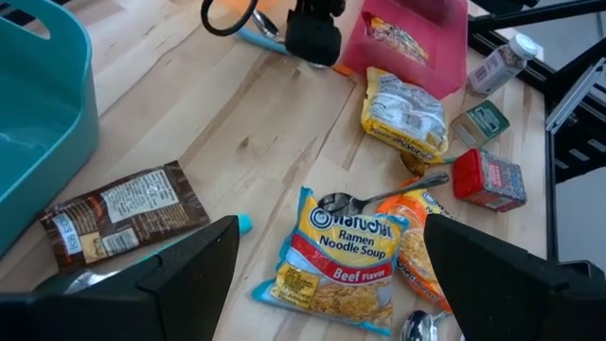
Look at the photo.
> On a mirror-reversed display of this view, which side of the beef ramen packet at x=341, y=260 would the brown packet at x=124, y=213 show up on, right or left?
Right.
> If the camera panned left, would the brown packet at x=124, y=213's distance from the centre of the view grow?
No.
